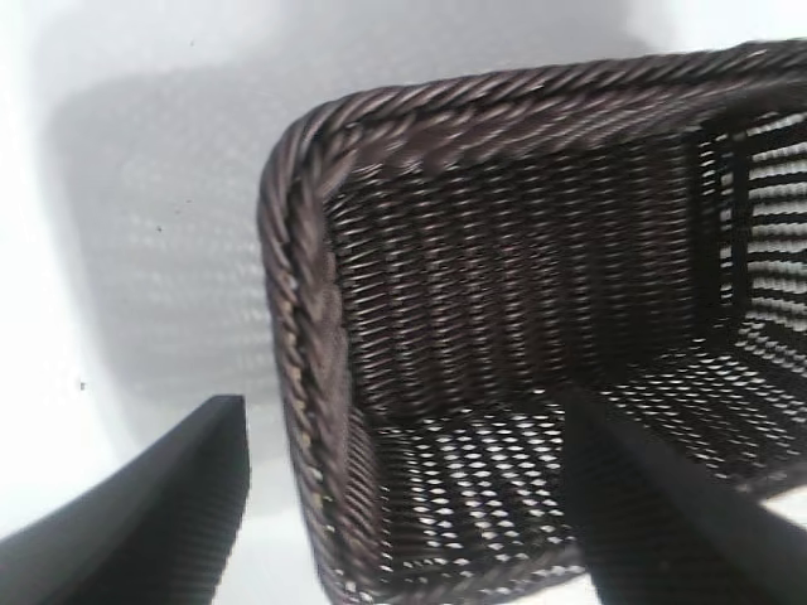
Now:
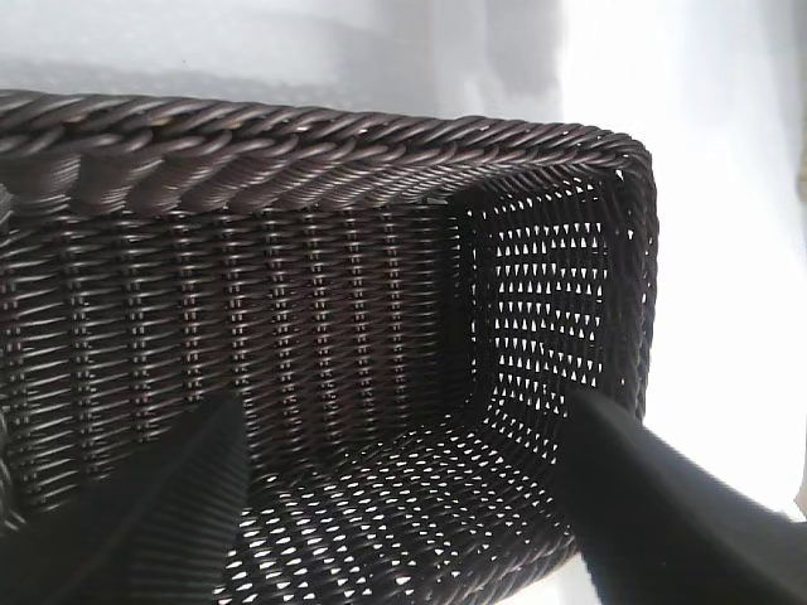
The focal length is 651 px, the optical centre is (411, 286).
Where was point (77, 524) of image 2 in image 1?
on the gripper
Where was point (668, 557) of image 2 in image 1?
on the gripper
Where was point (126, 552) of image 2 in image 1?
on the gripper
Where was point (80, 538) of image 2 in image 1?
on the gripper
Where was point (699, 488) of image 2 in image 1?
on the gripper
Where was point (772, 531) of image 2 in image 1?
on the gripper
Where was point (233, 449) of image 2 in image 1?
on the gripper
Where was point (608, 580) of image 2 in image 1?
on the gripper
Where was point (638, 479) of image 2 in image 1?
on the gripper
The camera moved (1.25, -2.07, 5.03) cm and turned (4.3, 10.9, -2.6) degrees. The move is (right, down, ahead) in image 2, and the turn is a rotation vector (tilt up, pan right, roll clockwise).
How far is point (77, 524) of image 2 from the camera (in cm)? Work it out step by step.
Same point in image 1: it moves with the camera, so can't triangulate
Estimated depth ≈ 7.3 cm
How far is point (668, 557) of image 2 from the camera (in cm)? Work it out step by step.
Same point in image 1: it moves with the camera, so can't triangulate
Estimated depth ≈ 8.3 cm
